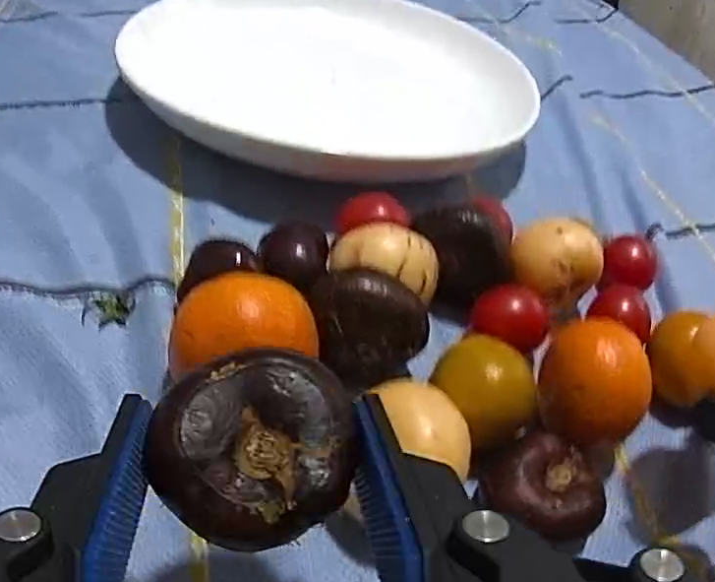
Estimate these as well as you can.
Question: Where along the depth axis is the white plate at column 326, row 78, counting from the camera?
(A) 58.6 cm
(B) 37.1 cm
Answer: B

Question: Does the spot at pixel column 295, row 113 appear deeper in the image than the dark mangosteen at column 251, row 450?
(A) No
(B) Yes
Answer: B

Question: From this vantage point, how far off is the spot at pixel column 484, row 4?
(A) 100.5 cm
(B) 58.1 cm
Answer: B

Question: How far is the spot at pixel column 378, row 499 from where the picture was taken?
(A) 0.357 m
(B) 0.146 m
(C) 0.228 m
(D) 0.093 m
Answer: D

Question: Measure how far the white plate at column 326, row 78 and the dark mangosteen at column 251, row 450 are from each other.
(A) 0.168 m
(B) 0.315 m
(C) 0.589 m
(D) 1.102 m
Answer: B

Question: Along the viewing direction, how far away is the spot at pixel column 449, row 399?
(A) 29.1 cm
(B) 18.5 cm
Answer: B

